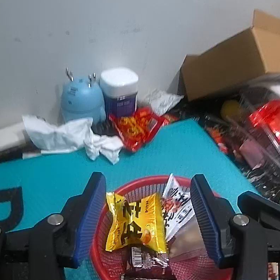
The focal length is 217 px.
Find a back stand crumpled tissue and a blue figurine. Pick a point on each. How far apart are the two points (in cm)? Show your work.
Back stand crumpled tissue: pixel (73, 136), depth ≈ 36.2 cm
Blue figurine: pixel (82, 101), depth ≈ 36.7 cm
Offset in the image plane ≈ 6.3 cm
Depth offset = 36.7 − 36.2 = 0.5 cm
Total distance = √(offset in the image plane² + depth offset²) = √(6.3² + 0.5²) = 6.3 cm
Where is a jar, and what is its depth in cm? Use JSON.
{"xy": [119, 90], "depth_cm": 40.1}
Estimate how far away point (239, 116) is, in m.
0.432
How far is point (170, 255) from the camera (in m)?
0.239
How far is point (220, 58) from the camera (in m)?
0.399
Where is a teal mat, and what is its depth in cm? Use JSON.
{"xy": [154, 159], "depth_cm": 38.0}
